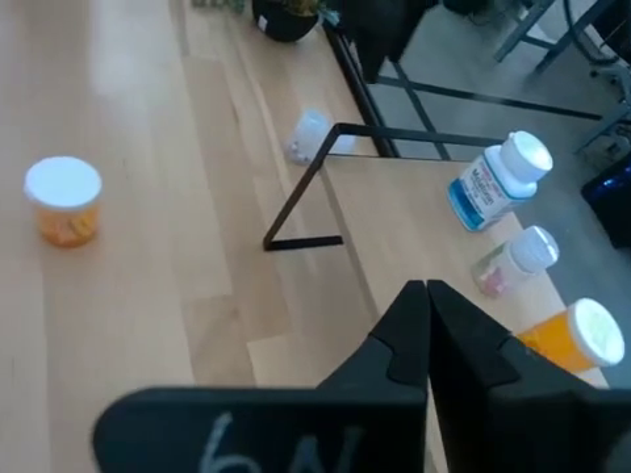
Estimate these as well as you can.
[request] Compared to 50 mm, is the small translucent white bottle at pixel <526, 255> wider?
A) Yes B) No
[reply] B) No
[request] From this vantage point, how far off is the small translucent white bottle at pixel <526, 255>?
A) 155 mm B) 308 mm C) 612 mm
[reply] B) 308 mm
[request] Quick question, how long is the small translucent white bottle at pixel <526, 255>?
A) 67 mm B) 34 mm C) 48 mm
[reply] A) 67 mm
